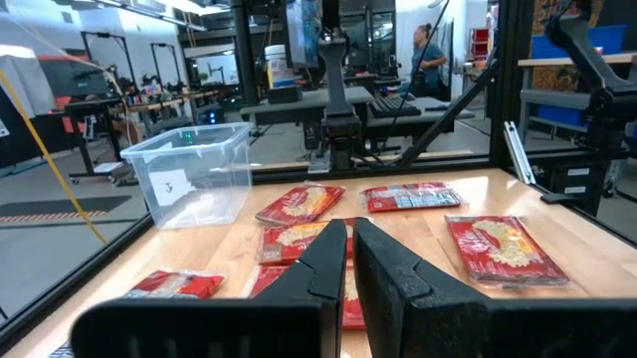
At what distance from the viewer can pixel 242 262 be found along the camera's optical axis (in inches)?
17.80

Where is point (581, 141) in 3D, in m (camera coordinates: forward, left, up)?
(0.765, -0.626, 0.097)

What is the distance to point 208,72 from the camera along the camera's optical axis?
16.314ft

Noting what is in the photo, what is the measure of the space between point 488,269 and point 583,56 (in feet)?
2.224

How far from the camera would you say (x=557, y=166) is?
2.379ft

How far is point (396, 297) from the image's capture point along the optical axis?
0.064 m

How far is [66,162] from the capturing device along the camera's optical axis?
4.629 m

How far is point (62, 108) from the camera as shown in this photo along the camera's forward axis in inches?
150.17

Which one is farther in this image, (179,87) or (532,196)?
(179,87)

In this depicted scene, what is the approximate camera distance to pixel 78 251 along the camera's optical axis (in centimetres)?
232.2

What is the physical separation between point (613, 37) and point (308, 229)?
3.153 m

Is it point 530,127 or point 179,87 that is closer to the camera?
point 530,127

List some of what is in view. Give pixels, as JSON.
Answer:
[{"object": "person", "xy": [428, 50]}]

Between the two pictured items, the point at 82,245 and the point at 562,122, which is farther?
the point at 562,122

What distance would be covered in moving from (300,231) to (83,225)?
3.072m

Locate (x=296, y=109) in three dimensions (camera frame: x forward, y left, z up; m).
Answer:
(1.081, 0.084, 0.242)

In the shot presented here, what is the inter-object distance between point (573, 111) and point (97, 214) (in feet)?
14.574

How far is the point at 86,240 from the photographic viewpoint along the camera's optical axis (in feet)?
8.153
